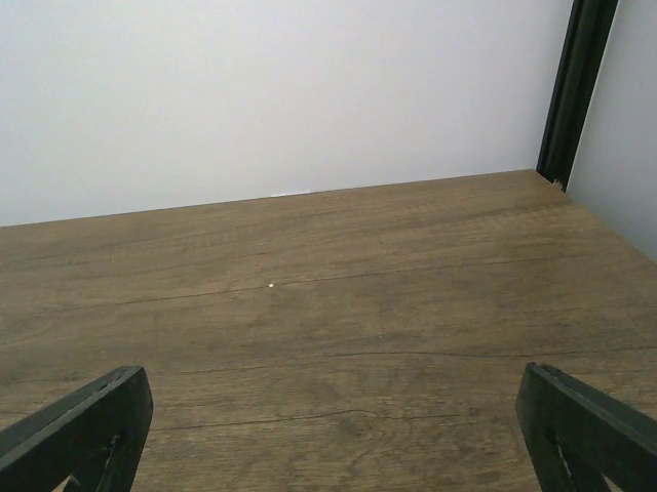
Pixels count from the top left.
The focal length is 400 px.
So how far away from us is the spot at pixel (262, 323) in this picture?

Looks like 293 millimetres.

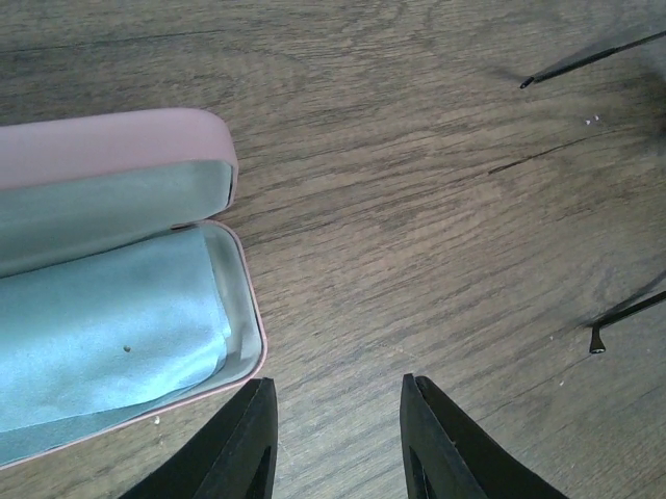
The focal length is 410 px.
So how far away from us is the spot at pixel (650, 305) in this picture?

Looks like 258 millimetres.

